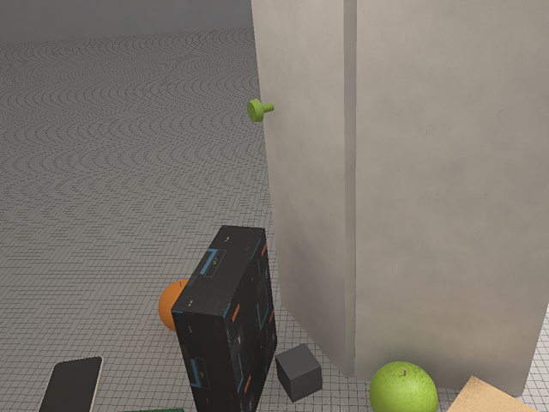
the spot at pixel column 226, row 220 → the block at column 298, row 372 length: 466 mm.
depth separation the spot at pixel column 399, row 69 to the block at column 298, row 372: 183 mm.
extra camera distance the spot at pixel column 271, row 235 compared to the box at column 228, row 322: 460 mm.
